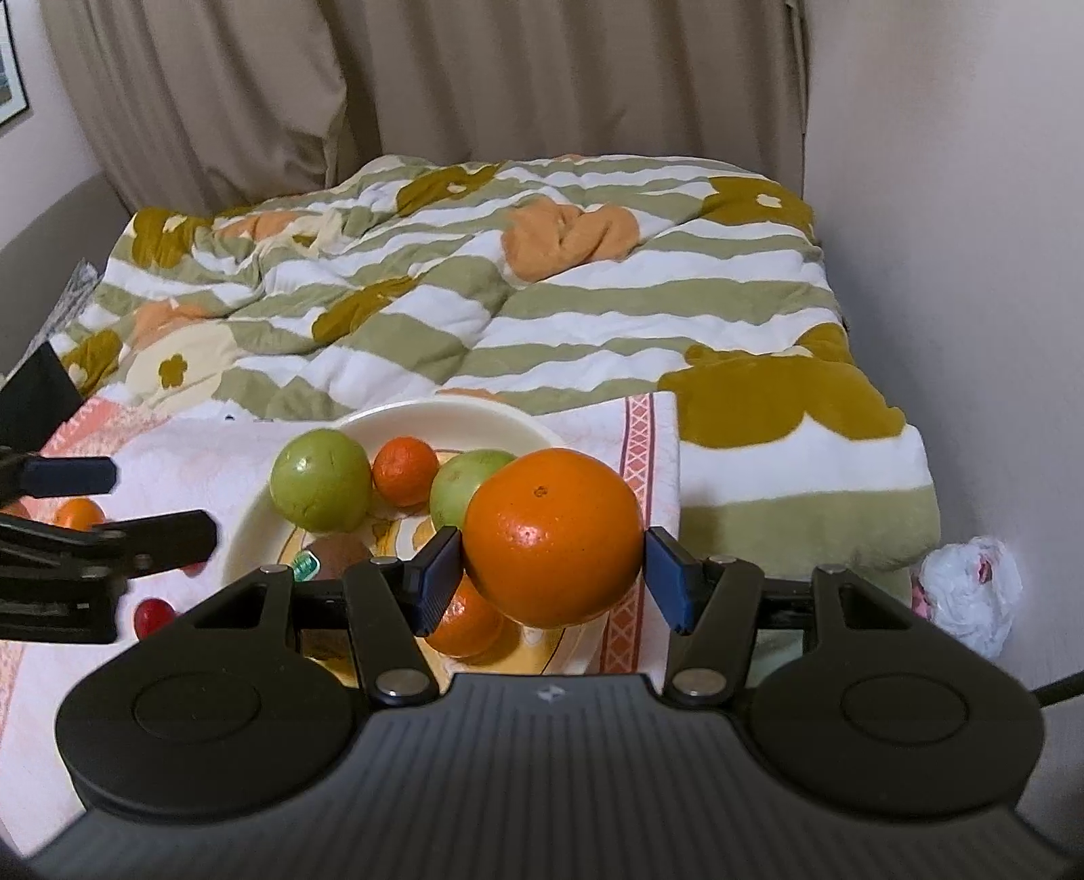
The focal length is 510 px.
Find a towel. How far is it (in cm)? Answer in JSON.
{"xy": [163, 459], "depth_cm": 33.0}
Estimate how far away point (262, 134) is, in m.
1.09
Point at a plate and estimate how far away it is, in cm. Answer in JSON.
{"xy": [453, 423], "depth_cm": 27.5}
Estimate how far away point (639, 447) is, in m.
0.28
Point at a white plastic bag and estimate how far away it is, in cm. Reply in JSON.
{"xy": [965, 587], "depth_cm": 39.9}
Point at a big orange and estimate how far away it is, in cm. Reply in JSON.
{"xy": [555, 526], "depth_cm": 12.3}
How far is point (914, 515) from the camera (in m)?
0.32
